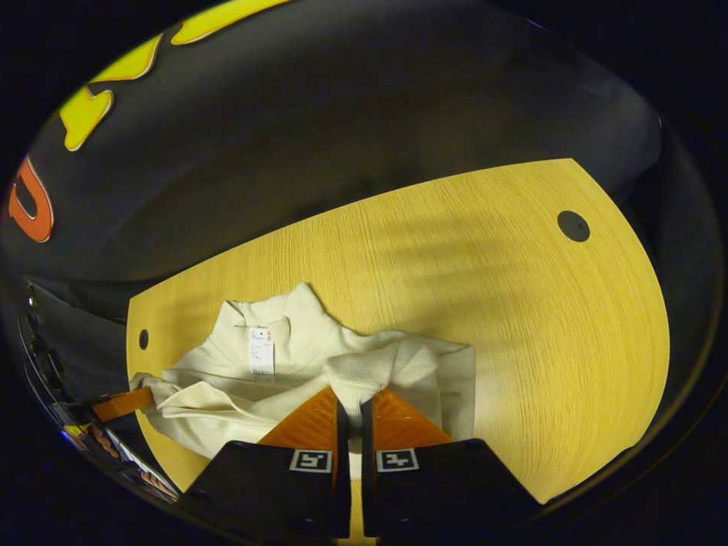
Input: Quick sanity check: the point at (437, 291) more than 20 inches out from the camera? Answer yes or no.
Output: No
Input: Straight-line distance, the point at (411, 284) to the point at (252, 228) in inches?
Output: ~10.7 inches
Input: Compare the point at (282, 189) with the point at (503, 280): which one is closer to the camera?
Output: The point at (503, 280)
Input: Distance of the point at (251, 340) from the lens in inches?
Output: ~10.9 inches
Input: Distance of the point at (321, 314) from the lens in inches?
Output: ~10.8 inches
